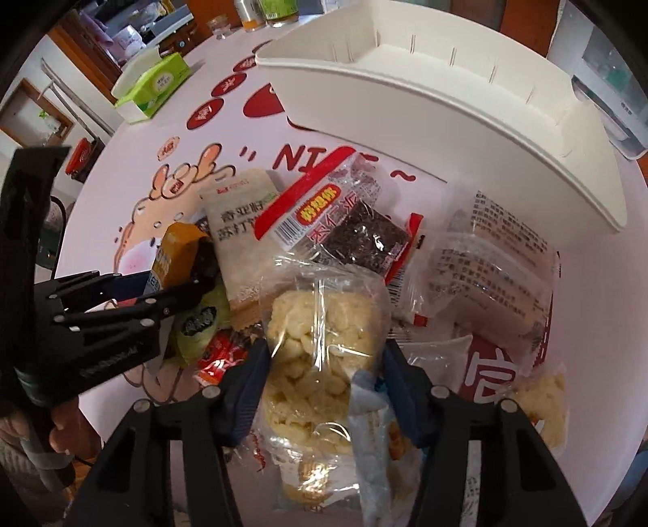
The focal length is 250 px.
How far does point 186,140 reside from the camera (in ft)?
0.771

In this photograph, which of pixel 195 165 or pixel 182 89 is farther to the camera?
pixel 182 89

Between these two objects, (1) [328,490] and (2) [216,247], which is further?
(2) [216,247]

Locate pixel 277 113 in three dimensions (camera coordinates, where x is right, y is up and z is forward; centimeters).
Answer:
(-5.0, 17.7, 21.8)

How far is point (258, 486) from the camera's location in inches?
5.63

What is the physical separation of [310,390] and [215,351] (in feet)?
0.212

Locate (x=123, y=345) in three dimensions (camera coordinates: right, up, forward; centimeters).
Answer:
(-9.3, -3.1, 8.3)

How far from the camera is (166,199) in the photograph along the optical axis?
0.708ft

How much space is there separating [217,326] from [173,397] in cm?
9.2

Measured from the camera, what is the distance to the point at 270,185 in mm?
178

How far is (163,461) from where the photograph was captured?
4.7 cm

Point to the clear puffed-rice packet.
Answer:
(319,365)

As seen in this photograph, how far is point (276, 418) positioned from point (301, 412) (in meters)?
0.015

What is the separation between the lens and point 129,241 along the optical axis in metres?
0.214

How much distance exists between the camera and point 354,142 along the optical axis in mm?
191

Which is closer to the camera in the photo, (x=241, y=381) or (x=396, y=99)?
(x=241, y=381)

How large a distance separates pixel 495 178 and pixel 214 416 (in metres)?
0.199

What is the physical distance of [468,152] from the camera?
125mm

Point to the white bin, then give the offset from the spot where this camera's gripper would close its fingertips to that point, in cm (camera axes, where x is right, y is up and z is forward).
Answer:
(445, 101), offset (6.5, 13.4, -3.1)
